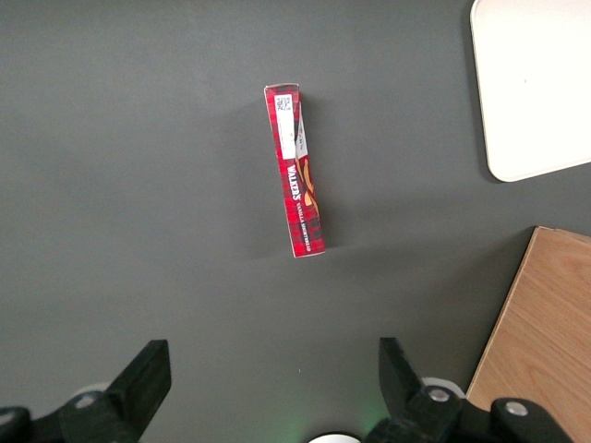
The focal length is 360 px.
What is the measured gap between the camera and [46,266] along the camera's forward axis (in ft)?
1.889

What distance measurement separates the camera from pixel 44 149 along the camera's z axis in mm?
524

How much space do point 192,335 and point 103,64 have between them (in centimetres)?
43.7

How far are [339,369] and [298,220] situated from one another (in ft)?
1.065

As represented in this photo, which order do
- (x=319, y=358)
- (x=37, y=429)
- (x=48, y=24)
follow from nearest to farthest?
(x=37, y=429), (x=48, y=24), (x=319, y=358)

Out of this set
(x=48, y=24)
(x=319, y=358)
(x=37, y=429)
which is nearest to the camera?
(x=37, y=429)

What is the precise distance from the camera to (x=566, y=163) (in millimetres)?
527

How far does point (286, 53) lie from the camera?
1.601ft

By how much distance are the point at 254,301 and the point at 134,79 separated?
1.236ft

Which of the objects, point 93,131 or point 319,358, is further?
point 319,358

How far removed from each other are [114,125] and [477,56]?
51.8 cm

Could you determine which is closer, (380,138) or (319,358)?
(380,138)

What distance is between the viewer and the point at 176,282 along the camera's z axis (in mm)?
585

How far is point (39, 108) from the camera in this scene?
19.97 inches

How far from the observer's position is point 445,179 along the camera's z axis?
0.537 metres

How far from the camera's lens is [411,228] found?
558mm

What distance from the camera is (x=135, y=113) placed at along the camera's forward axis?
1.672 ft

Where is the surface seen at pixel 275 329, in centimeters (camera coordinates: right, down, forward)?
(-3.8, 17.6, 60.8)

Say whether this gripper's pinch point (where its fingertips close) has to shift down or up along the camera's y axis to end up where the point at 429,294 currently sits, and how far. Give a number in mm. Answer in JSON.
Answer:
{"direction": "down", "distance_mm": 61}

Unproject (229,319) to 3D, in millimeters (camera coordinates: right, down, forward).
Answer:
(-116, 158, 603)

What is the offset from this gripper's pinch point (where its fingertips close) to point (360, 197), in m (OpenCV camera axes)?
(0.107, -0.095, 0.381)

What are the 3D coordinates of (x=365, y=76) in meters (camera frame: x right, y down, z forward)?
(0.093, -0.209, 0.496)

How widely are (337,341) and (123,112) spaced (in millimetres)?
491

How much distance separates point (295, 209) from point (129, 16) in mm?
342

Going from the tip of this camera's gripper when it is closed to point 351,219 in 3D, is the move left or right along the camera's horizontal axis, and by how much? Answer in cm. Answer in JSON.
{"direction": "right", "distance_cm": 9.4}

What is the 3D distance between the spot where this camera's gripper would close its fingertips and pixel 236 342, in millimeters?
485

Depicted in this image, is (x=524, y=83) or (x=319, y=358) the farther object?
(x=319, y=358)
